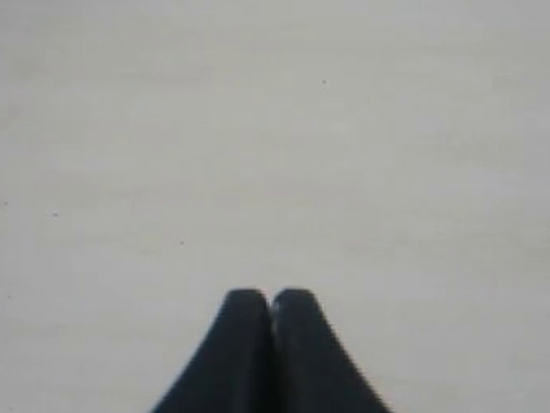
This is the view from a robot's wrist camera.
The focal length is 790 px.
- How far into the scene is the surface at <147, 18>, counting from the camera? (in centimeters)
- Estimated at 53.3 cm.
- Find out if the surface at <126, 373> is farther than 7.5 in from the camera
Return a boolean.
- True
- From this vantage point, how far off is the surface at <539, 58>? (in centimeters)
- I'd say 49.7 cm.
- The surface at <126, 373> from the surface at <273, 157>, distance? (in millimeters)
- About 149 mm, straight-line.
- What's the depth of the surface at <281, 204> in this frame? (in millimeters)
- About 393 mm from the camera.
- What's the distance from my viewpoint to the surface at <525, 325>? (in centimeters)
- 34.0 cm from the camera.
